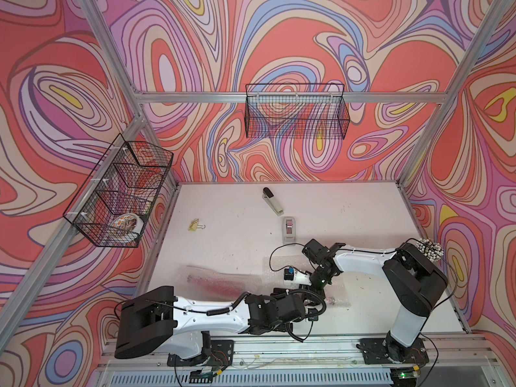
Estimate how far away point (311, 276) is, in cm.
80.1
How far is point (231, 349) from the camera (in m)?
0.751
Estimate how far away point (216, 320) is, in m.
0.491
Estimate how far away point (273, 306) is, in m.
0.615
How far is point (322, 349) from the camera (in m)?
0.764
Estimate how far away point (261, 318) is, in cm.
56.7
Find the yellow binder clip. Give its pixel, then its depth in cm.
(194, 225), 104.0 cm
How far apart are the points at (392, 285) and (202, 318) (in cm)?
39.7
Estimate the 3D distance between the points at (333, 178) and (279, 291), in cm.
70.7
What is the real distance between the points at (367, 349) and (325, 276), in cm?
24.9
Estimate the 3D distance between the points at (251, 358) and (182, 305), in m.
0.413
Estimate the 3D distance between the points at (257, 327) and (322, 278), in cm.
28.3
